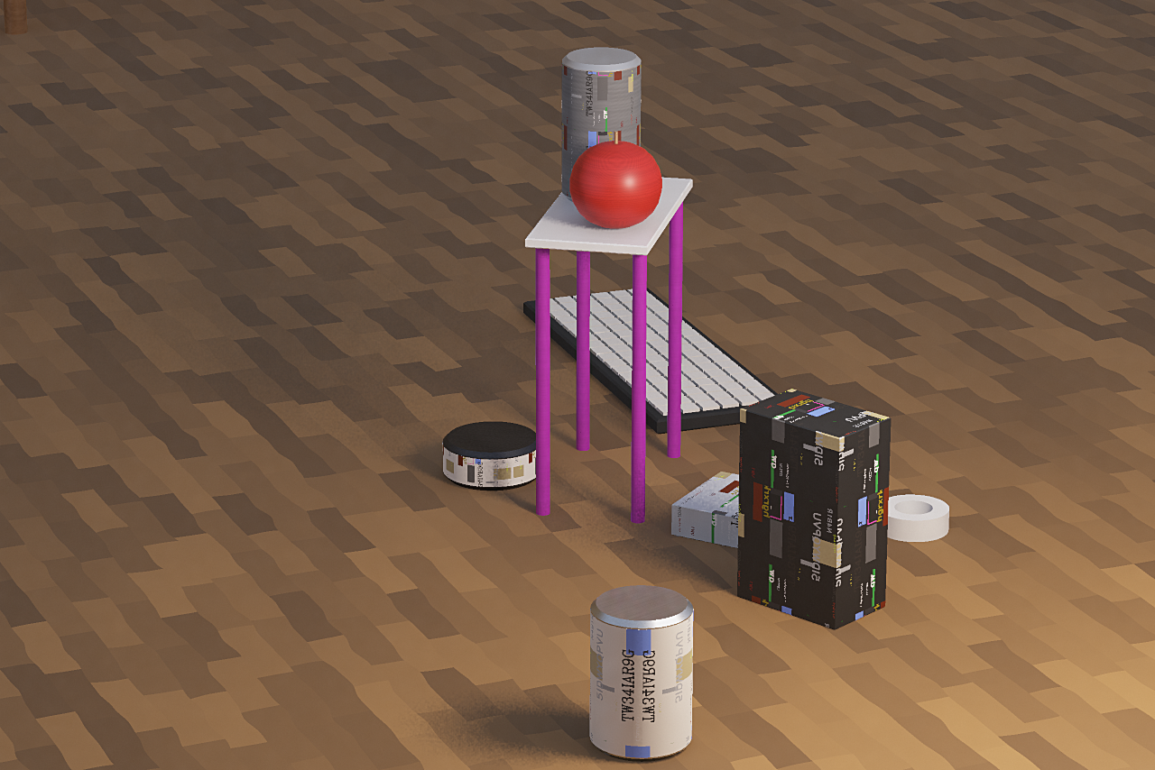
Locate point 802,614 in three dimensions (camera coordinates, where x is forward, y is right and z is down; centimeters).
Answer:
(298.5, 17.6, 18.0)

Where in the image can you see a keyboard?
(702, 361)

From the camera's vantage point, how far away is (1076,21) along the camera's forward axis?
4794 millimetres

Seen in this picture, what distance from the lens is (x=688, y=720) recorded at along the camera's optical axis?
9.022 feet

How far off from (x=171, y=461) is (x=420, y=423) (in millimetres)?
234

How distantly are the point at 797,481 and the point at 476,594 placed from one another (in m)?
0.28

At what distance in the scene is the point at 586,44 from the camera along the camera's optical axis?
15.354 ft

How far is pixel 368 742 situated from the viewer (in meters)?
2.77

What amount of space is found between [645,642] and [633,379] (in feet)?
1.55

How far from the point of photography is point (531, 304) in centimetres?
368.1

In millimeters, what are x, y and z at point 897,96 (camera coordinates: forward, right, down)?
(4452, 374, -337)

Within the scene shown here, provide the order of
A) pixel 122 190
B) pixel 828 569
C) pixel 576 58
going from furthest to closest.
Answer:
pixel 122 190 > pixel 576 58 > pixel 828 569

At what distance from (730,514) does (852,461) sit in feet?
0.70

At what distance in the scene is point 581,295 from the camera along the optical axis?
3.29 metres

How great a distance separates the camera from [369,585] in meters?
3.05

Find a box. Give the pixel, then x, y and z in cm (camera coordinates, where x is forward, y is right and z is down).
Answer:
(813, 508), at (294.9, 18.3, 9.5)

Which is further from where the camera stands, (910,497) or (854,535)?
(910,497)

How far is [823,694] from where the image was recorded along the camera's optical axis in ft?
9.36

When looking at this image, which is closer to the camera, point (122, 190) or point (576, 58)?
point (576, 58)
